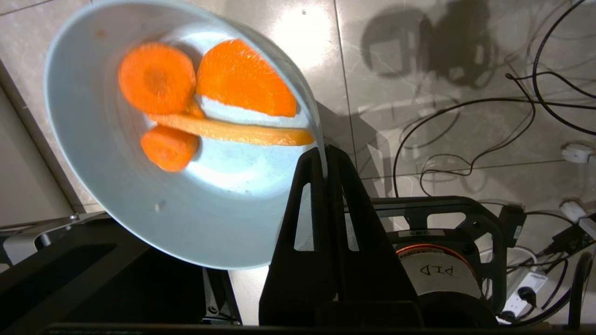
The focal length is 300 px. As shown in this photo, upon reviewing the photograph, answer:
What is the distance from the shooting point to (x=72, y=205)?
1012 millimetres

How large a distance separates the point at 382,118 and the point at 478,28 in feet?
0.93

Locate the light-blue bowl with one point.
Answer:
(133, 180)

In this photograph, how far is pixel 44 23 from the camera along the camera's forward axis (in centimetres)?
82.6

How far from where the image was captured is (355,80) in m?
0.74

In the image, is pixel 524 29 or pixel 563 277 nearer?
pixel 524 29

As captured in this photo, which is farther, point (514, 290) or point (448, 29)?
point (514, 290)

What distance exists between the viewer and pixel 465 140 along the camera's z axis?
759 mm

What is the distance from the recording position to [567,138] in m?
0.71

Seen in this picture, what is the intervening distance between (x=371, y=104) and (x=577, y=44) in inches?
17.41

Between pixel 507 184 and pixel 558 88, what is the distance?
0.26m

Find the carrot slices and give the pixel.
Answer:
(239, 79)

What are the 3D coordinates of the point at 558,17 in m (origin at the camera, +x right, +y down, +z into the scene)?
(0.548, -0.311, 0.618)

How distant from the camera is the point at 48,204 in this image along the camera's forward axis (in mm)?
1005

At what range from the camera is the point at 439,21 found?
661 millimetres

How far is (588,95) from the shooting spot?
0.67 m

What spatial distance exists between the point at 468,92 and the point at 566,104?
0.717 feet

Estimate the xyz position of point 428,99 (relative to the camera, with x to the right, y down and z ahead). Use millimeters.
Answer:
(323, -165, 732)
